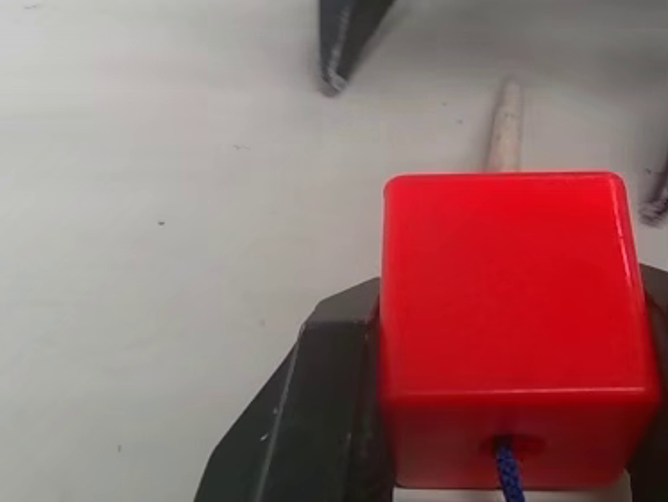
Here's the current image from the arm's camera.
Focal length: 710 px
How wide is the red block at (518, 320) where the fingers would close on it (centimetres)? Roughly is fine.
That'd be about 3 centimetres.
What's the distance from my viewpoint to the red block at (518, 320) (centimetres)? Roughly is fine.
Depth: 8 centimetres.
